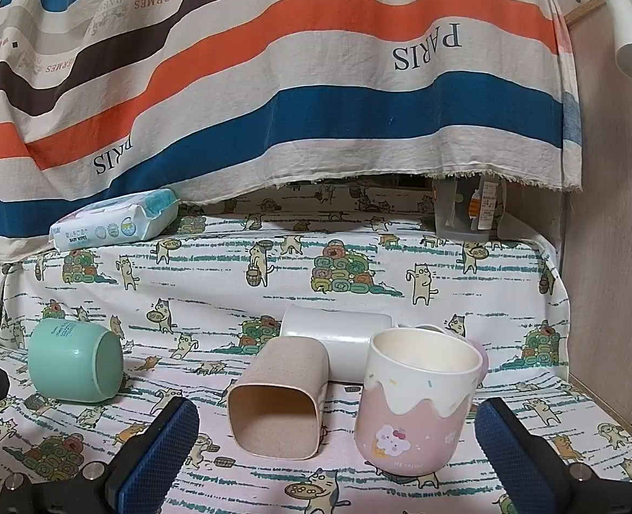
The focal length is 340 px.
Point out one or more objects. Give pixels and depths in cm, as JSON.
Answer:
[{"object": "beige square cup", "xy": [281, 404], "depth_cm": 27.8}, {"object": "white cup", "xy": [338, 336], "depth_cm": 32.1}]

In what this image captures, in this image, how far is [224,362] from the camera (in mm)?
388

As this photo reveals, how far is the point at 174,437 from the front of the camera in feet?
0.27

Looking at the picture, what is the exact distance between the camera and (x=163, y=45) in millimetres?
437

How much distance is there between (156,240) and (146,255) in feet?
0.11

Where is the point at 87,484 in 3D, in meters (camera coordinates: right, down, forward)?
(-0.058, 0.052, 0.053)

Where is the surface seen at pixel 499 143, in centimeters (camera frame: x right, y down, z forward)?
(18.9, -12.7, 30.1)

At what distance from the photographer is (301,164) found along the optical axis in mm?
360

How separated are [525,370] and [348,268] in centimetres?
28.3

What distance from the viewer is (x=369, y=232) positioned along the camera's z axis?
43.6 centimetres

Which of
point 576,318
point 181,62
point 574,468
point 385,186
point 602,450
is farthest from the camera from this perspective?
point 385,186

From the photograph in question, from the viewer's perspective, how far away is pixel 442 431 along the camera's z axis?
0.18 m

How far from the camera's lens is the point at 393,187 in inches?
21.48

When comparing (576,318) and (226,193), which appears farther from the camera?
(226,193)

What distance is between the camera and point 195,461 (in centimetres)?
21.5

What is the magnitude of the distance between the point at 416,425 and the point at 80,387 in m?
0.31

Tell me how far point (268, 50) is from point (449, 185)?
28.0 centimetres

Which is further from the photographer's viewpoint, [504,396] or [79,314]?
[79,314]
